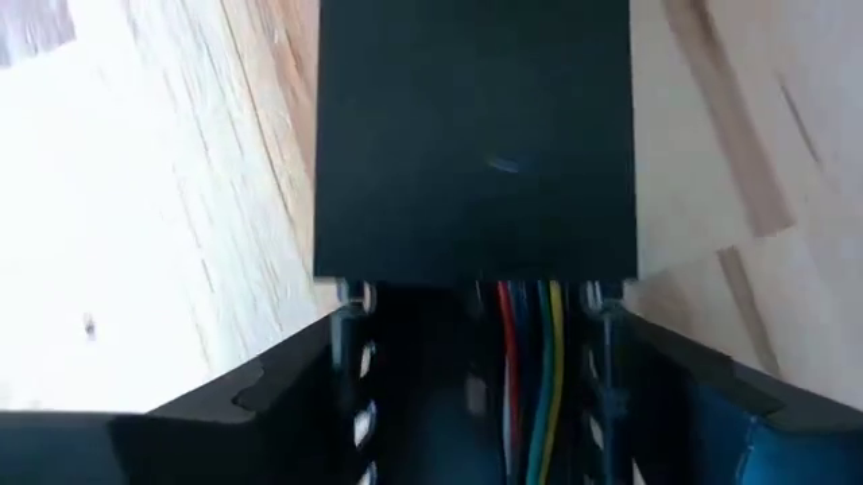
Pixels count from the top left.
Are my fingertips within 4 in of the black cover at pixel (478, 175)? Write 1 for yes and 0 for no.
1

